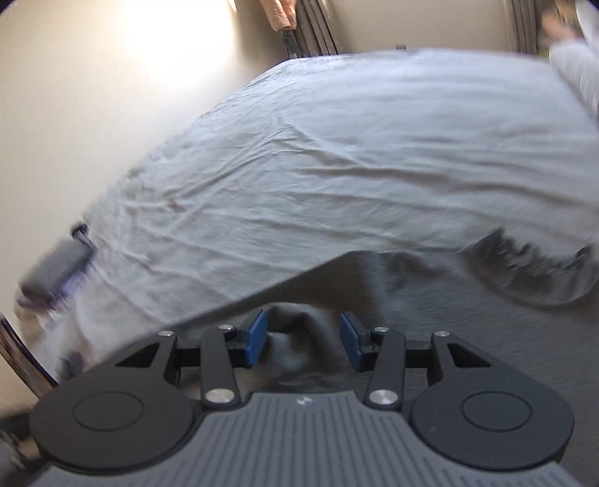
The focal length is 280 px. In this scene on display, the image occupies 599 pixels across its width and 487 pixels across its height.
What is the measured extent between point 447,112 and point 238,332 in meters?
0.551

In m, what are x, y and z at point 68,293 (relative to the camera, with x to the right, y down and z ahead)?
(-0.475, 0.092, 0.411)

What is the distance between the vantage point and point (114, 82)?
1.130m

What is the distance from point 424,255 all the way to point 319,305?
110 millimetres

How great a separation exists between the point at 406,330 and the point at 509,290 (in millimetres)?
102

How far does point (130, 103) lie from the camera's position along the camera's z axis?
126.1 cm

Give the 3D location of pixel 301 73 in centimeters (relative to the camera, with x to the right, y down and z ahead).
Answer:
(-0.2, -77.4, 106.3)

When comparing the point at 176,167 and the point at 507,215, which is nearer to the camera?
the point at 507,215

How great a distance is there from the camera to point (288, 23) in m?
1.694

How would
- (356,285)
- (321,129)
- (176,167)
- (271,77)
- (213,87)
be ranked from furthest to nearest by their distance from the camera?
(213,87), (271,77), (176,167), (321,129), (356,285)

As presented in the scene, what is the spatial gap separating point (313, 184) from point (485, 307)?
28.0 cm

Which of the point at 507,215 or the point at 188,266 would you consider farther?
the point at 188,266

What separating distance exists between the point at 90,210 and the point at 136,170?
8.23 inches

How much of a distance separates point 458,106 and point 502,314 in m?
0.472

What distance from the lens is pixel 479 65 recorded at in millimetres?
652

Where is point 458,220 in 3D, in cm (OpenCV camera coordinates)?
(16.8, -3.0, 26.4)

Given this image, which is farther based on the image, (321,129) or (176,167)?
(176,167)

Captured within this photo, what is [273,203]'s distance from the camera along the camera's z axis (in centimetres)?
38.9

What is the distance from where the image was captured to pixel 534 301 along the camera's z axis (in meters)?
0.172

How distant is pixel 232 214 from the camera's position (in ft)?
1.323

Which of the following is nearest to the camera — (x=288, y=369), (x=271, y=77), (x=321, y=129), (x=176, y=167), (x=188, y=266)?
(x=288, y=369)

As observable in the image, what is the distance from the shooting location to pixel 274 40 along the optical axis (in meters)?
1.994

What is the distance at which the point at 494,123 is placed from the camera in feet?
1.237
